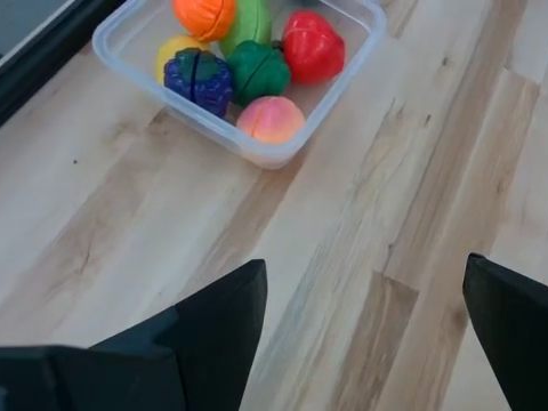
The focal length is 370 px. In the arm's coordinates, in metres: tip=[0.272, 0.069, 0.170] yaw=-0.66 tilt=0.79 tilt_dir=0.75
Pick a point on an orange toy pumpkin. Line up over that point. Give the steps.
Orange toy pumpkin: at (204, 16)
Spot straight below the gripper: (306, 335)
Error right in the picture ≈ -0.089 m
Error up in the picture ≈ 0.219 m
Picture right, in the arm's axes = (cos(yaw), sin(yaw)) = (cos(-0.66), sin(-0.66)) = (0.790, -0.613)
Picture up, in the arm's axes = (-sin(yaw), cos(yaw)) = (0.613, 0.790)
Move = error right × picture right + error up × picture up = -0.089 × (0.790, -0.613) + 0.219 × (0.613, 0.790) = (0.064, 0.228) m
New position = tip + move = (0.272, 0.069) + (0.064, 0.228) = (0.336, 0.297) m
Length of the move = √(0.064² + 0.228²) = 0.237 m
Lined up before moving (within 0.02 m)? 0.237 ≥ 0.02, so no
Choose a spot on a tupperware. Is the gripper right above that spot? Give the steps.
Tupperware: at (140, 24)
Spot straight below the gripper: (306, 335)
Error right in the picture ≈ -0.137 m
Error up in the picture ≈ 0.216 m
Picture right, in the arm's axes = (cos(yaw), sin(yaw)) = (cos(-0.66), sin(-0.66)) = (0.790, -0.613)
Picture up, in the arm's axes = (-sin(yaw), cos(yaw)) = (0.613, 0.790)
Move = error right × picture right + error up × picture up = -0.137 × (0.790, -0.613) + 0.216 × (0.613, 0.790) = (0.024, 0.255) m
New position = tip + move = (0.272, 0.069) + (0.024, 0.255) = (0.296, 0.324) m
Length of the move = √(0.024² + 0.255²) = 0.256 m
Lined up (within 0.02 m)? 0.256 ≥ 0.02, so no
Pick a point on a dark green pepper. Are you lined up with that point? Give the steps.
Dark green pepper: at (260, 70)
Spot straight below the gripper: (306, 335)
Error right in the picture ≈ -0.045 m
Error up in the picture ≈ 0.185 m
Picture right, in the arm's axes = (cos(yaw), sin(yaw)) = (cos(-0.66), sin(-0.66)) = (0.790, -0.613)
Picture up, in the arm's axes = (-sin(yaw), cos(yaw)) = (0.613, 0.790)
Move = error right × picture right + error up × picture up = -0.045 × (0.790, -0.613) + 0.185 × (0.613, 0.790) = (0.078, 0.174) m
New position = tip + move = (0.272, 0.069) + (0.078, 0.174) = (0.350, 0.243) m
Length of the move = √(0.078² + 0.174²) = 0.191 m
Lined up (within 0.02 m)? 0.191 ≥ 0.02, so no
